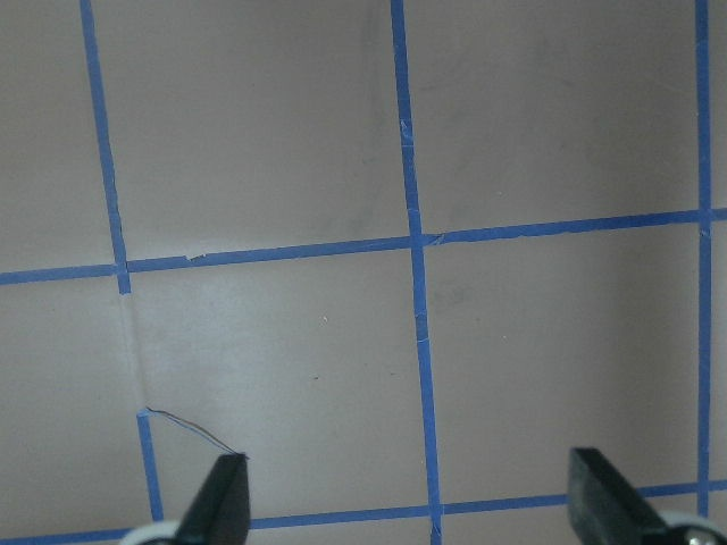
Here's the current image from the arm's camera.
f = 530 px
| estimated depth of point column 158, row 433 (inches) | 18.2 |
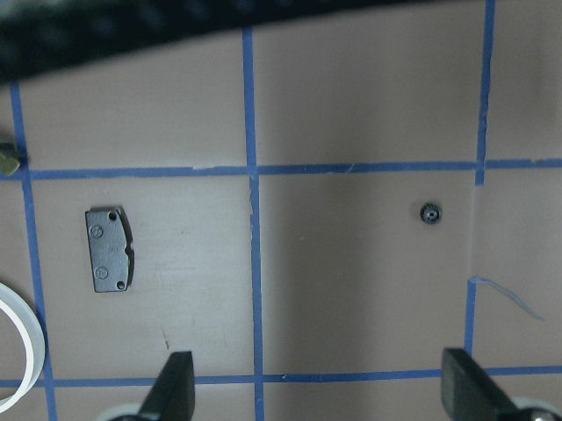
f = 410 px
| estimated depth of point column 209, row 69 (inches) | 16.4 |
